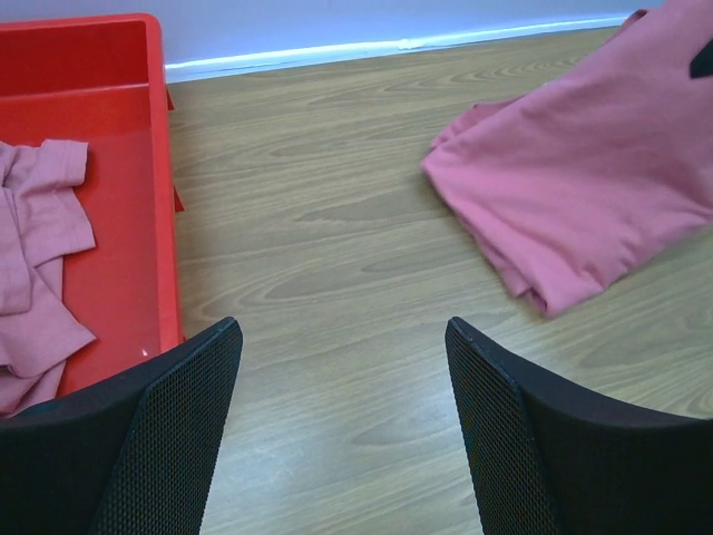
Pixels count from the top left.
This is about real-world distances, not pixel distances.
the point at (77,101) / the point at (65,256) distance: 21.0 cm
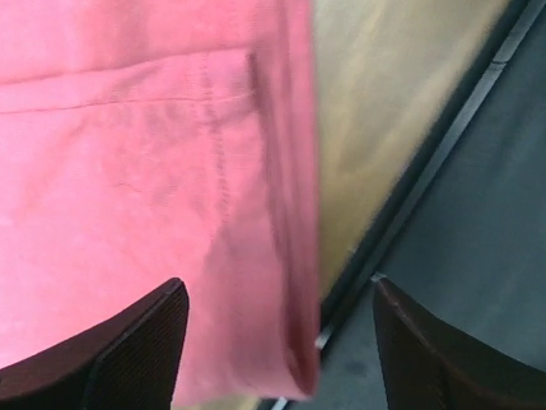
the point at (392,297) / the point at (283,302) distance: 5.2 cm
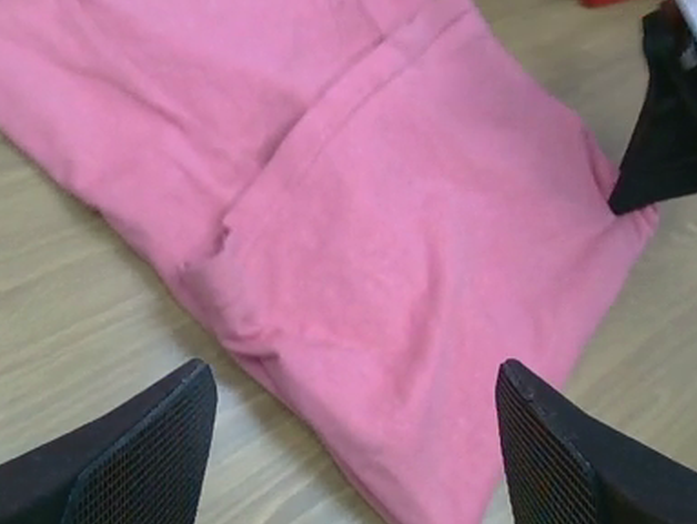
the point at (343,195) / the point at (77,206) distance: 13.8 cm
